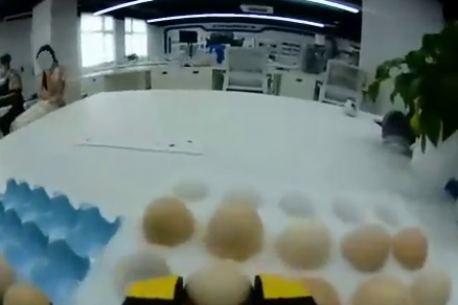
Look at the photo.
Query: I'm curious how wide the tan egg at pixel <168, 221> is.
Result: 4.1 cm
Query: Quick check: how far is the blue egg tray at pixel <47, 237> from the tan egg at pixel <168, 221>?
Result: 11.8 cm
